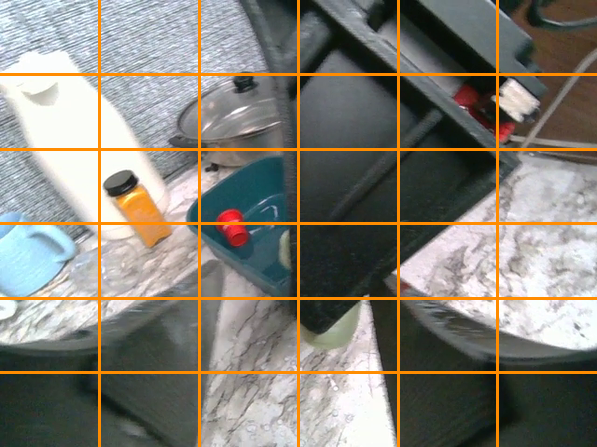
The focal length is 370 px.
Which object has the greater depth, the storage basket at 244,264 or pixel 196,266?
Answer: pixel 196,266
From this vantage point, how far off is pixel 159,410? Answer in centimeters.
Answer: 8.6
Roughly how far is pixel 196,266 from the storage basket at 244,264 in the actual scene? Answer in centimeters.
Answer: 13.9
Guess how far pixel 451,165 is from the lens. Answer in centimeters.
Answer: 10.1
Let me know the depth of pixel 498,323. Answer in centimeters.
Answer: 32.2
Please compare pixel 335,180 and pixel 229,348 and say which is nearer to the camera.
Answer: pixel 335,180
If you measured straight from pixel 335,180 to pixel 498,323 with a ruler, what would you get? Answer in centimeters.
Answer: 28.8
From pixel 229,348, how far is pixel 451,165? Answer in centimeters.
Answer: 32.3
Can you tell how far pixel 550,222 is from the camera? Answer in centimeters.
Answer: 39.1
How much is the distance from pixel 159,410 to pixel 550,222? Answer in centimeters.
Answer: 43.5
